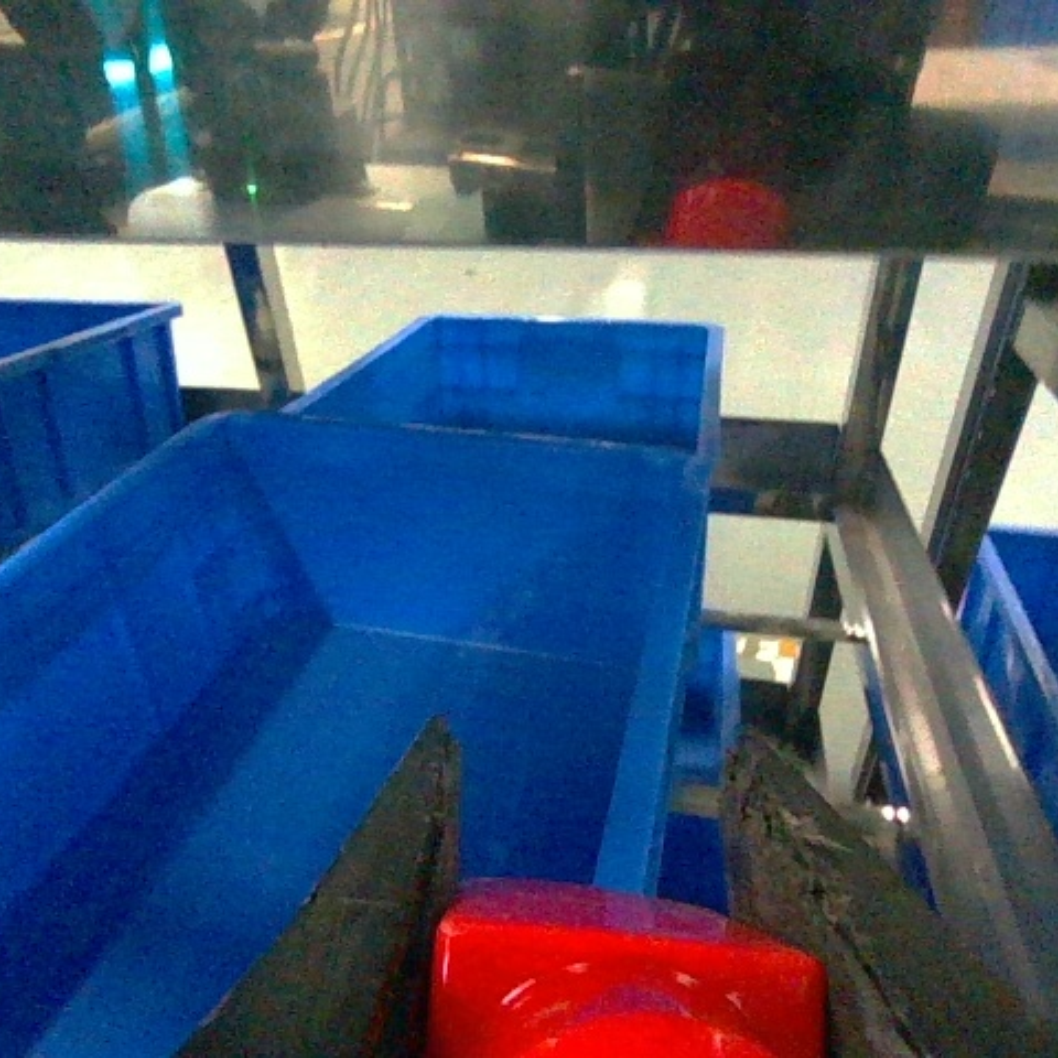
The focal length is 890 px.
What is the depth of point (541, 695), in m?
0.584
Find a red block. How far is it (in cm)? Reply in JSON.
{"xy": [627, 970], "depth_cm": 7.1}
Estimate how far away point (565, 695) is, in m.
0.582
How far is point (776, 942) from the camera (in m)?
0.079
